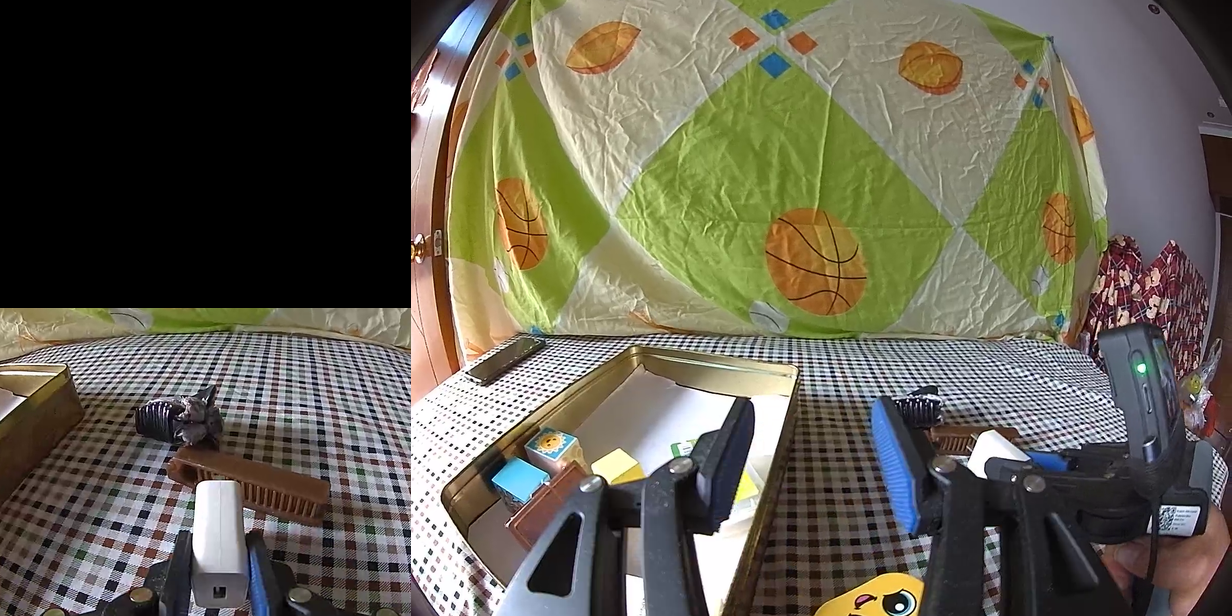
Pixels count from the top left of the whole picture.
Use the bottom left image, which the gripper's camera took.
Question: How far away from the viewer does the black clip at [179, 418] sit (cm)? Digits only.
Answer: 16.3

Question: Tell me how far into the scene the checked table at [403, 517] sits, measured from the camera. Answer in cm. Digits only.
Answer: 15.6

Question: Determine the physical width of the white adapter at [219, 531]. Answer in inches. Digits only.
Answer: 0.8

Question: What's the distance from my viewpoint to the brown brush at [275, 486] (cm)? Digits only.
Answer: 15.1

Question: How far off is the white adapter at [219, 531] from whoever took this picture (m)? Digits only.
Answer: 0.108

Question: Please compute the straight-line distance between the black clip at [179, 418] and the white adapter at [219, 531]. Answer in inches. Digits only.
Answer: 3.1

